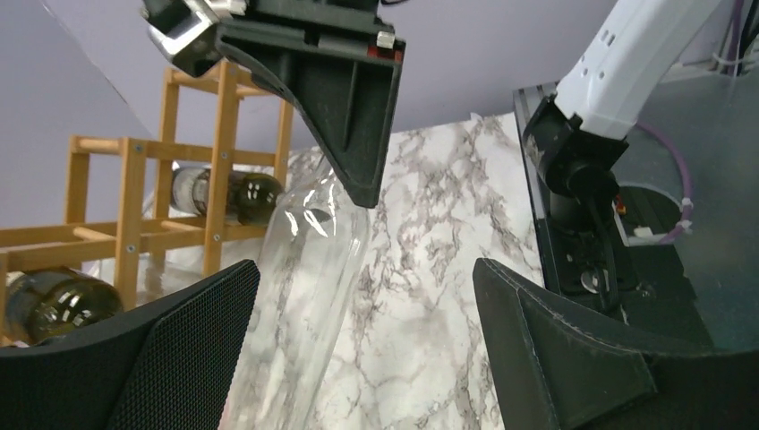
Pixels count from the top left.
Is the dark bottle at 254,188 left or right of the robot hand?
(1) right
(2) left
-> (2) left
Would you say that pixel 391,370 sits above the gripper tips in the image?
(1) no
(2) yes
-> (1) no
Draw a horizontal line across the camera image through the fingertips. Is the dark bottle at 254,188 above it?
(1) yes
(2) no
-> (1) yes
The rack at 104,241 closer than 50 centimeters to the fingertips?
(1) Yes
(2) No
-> (1) Yes
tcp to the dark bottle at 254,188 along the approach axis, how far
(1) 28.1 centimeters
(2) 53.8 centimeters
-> (1) 28.1 centimeters
